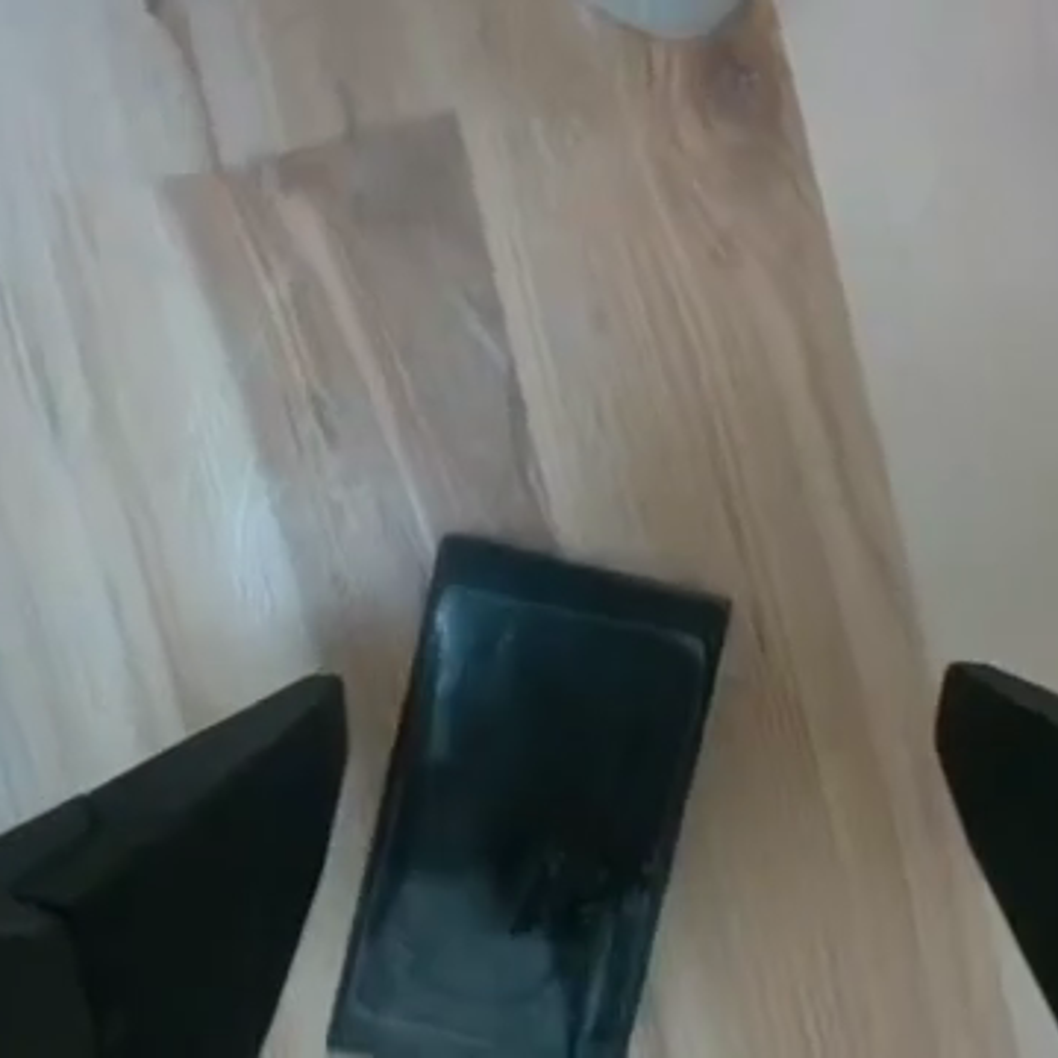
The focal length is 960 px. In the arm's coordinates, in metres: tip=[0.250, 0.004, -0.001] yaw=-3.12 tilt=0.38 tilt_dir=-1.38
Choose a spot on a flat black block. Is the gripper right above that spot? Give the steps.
Flat black block: at (539, 792)
Spot straight below the gripper: (655, 702)
Gap right in the image: about -0.014 m
Gap up in the image: about -0.010 m
Image right, in the arm's axes = (cos(yaw), sin(yaw)) = (cos(-3.12), sin(-3.12)) = (-1.000, -0.022)
Image up, in the arm's axes = (-sin(yaw), cos(yaw)) = (0.022, -1.000)
Move = gap right * image right + gap up * image up = -0.014 * (-1.000, -0.022) + (-0.010) * (0.022, -1.000) = (0.014, 0.010) m
New position = tip + move = (0.250, 0.004) + (0.014, 0.010) = (0.264, 0.014) m
Distance to move = sqrt(0.014^2 + 0.010^2) = 0.017 m
Lined up (within 0.02 m)? 0.017 < 0.02, so yes
